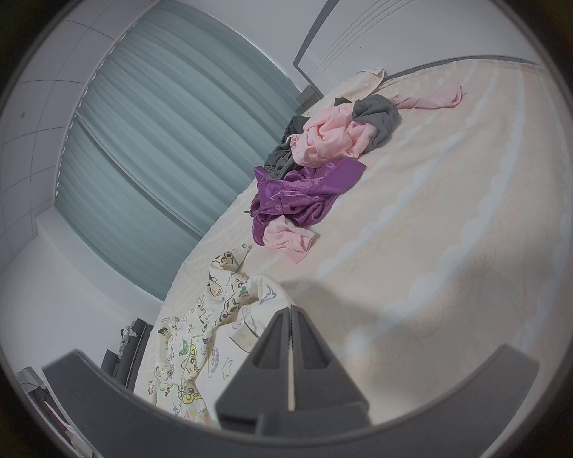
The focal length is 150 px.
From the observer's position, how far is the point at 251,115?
117.5 centimetres

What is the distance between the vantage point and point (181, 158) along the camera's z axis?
3.911 ft

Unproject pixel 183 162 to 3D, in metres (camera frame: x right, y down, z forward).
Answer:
(-0.960, -0.629, 1.211)

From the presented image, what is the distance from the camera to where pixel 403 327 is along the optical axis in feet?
0.242

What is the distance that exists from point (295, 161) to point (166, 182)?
1.583 m

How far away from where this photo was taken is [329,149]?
0.231m

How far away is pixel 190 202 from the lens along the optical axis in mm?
1397

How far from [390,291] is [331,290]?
55mm

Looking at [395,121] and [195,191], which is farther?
[195,191]

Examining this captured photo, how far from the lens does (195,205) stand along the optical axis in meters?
1.420

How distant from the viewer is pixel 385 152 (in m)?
0.203

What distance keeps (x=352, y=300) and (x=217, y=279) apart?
24.3 cm

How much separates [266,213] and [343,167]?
136mm

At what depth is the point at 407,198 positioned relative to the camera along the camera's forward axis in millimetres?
131

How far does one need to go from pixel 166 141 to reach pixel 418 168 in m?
1.751

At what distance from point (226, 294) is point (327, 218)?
0.688ft

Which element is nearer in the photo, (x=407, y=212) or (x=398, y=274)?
(x=398, y=274)

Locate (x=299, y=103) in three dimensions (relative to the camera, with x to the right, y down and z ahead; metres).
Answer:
(0.131, -1.192, 1.204)

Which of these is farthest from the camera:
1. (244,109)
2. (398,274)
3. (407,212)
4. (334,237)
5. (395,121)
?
(244,109)

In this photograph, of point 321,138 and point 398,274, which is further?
point 321,138

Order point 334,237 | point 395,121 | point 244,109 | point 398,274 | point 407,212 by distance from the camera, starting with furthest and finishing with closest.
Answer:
point 244,109 → point 395,121 → point 334,237 → point 407,212 → point 398,274

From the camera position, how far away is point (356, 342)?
8.9 cm

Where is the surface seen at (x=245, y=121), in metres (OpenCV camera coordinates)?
(-0.353, -0.951, 1.174)
